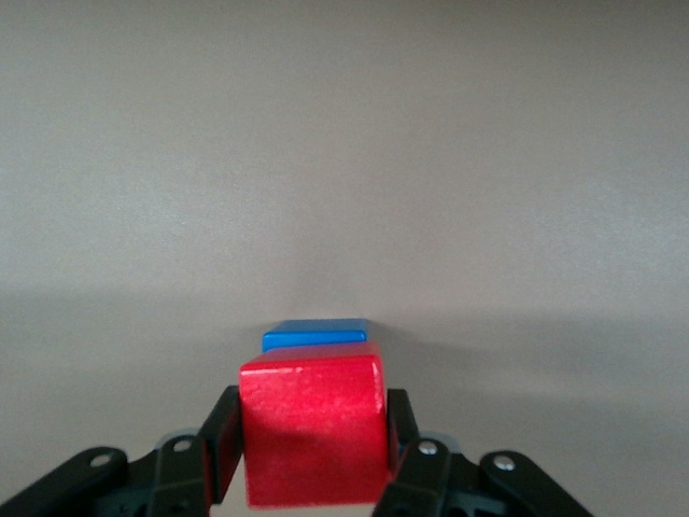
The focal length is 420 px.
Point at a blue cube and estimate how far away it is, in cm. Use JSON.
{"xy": [313, 334], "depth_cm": 19.7}
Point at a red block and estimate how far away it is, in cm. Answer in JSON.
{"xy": [311, 430], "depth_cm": 14.5}
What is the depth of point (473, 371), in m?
0.236
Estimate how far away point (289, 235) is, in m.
0.242
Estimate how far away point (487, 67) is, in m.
0.238
